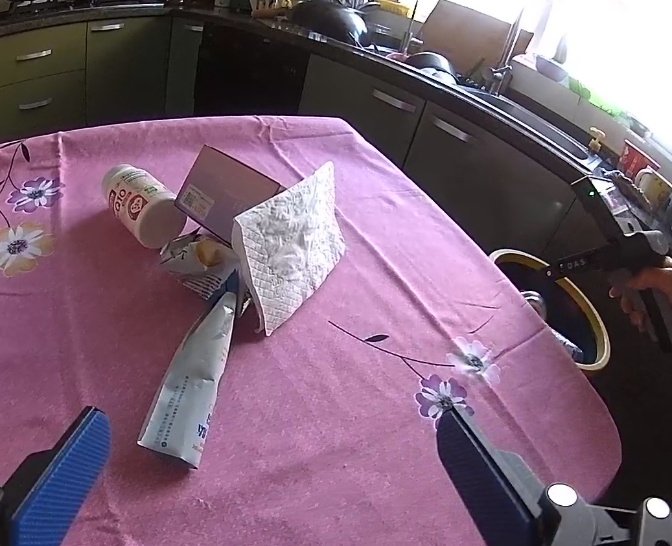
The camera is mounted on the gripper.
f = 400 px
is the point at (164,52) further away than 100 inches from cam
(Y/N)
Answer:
N
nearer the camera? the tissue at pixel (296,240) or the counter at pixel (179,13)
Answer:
tissue
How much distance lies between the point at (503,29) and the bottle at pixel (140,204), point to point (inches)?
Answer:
51.1
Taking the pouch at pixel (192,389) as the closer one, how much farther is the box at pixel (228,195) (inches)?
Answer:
2.7
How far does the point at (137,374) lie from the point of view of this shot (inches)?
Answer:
8.3
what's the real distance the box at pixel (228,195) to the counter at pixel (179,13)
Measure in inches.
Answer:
63.7
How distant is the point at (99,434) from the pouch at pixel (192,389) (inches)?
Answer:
4.2
